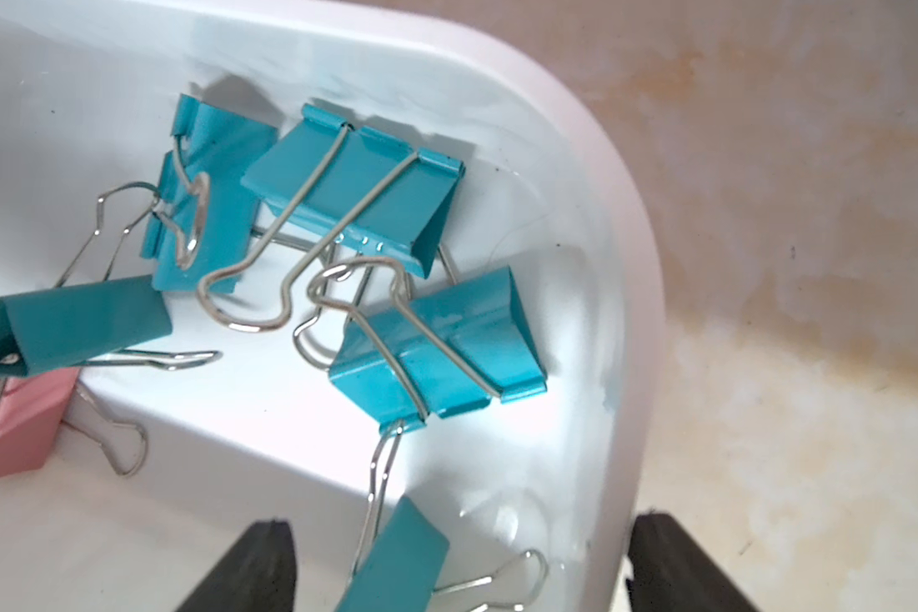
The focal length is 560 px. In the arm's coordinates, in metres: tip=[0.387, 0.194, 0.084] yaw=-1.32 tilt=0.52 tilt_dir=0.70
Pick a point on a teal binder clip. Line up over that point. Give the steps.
Teal binder clip: at (218, 142)
Going straight down, the gripper lands at: (511, 428)
Error right in the picture ≈ -0.092 m
Error up in the picture ≈ 0.081 m
Picture right, in the arm's axes = (cos(yaw), sin(yaw)) = (cos(-1.32), sin(-1.32)) = (0.248, -0.969)
Picture up, in the arm's axes = (-sin(yaw), cos(yaw)) = (0.969, 0.248)
Move = error right × picture right + error up × picture up = -0.092 × (0.248, -0.969) + 0.081 × (0.969, 0.248) = (0.056, 0.109) m
Goal = tip + move = (0.387, 0.194) + (0.056, 0.109) = (0.443, 0.303) m
Distance to move = √(0.056² + 0.109²) = 0.123 m
Lined up before the move (within 0.02 m)? 0.123 ≥ 0.02, so no
